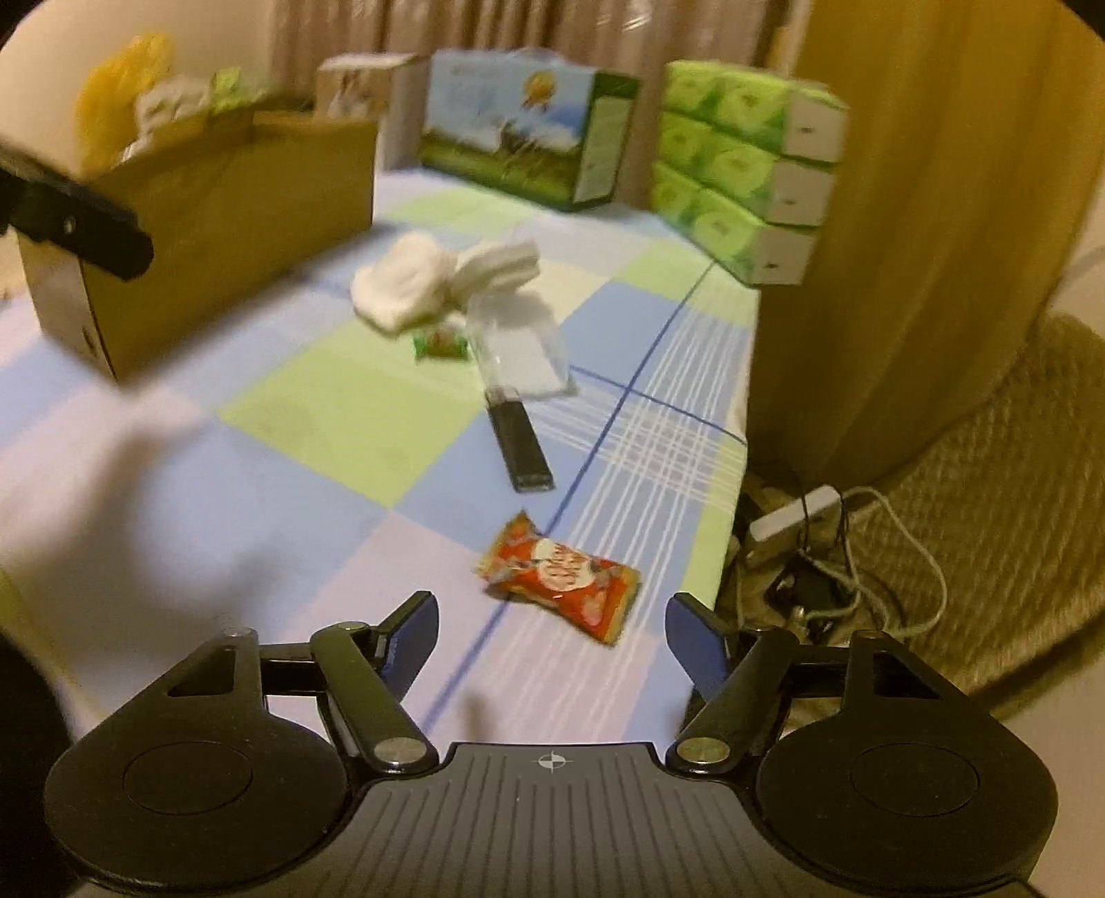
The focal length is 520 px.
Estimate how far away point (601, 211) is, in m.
0.648
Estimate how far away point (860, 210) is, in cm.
54.9
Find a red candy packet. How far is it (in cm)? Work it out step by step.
Location: (588, 590)
Edge pixels: (494, 541), (627, 611)
Apparent size = √((627 - 494)² + (611 - 541)²) = 150 px
Actual size ≈ 6.7 cm
Distance from the camera = focal length × actual size / apparent size = 520 × 6.7 / 150 = 23.2 cm
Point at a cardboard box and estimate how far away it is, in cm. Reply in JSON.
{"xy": [539, 129], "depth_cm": 54.9}
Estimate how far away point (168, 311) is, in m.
0.305
